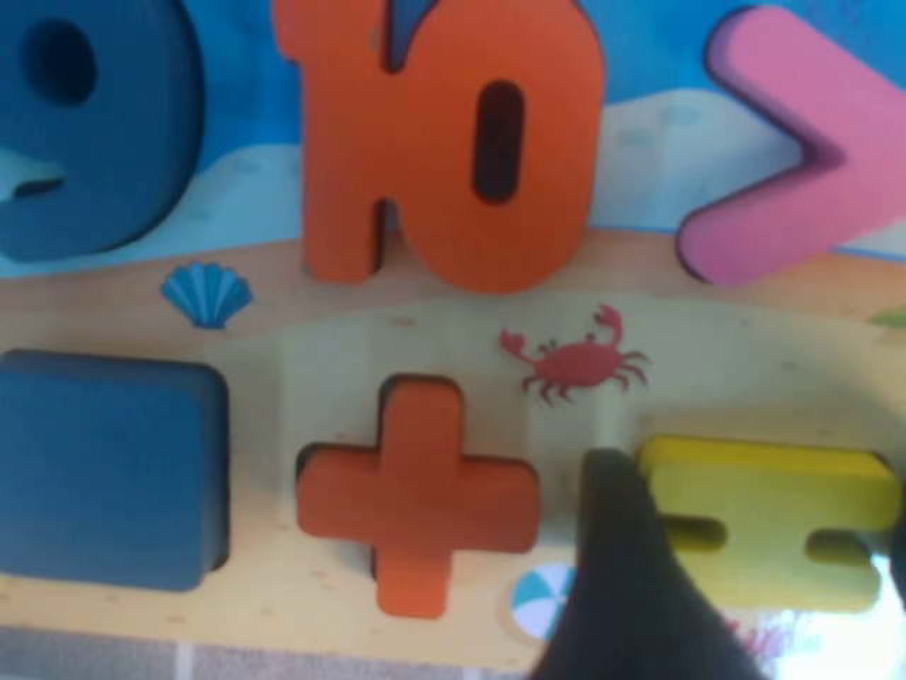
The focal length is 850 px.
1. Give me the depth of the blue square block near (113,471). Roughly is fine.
0.12 m
